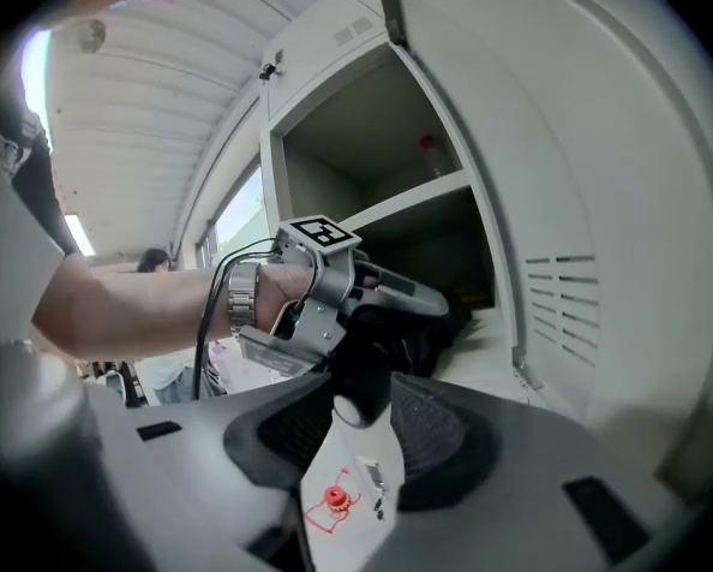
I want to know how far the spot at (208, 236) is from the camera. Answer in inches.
90.8 inches.
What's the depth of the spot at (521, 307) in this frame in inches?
4.5 inches.
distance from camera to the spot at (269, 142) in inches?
9.9 inches.
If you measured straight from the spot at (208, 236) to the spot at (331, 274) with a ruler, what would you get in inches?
126.9 inches.
